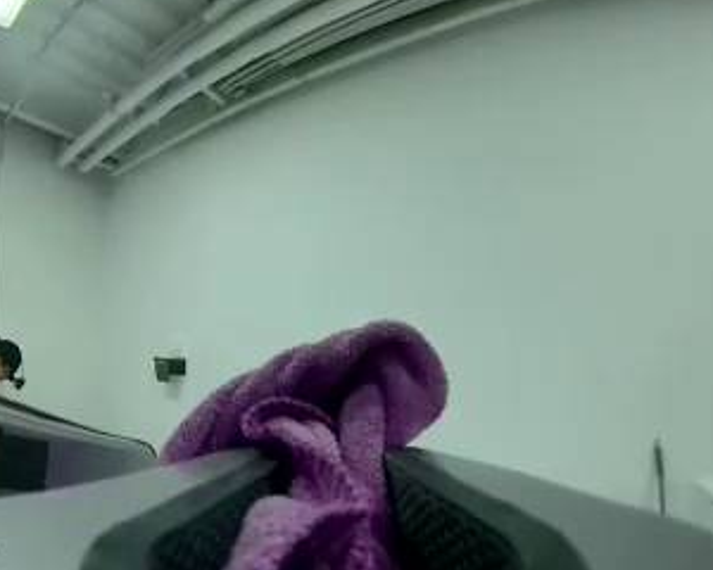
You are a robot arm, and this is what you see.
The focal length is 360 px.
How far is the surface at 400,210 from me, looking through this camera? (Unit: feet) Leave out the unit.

4.8

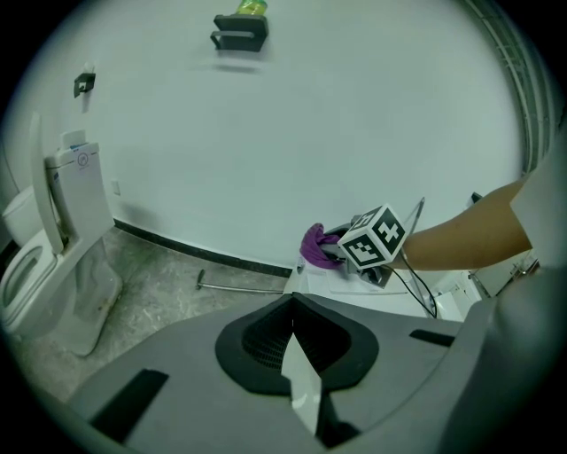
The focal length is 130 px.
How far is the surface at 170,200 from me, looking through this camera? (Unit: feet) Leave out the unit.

1.8

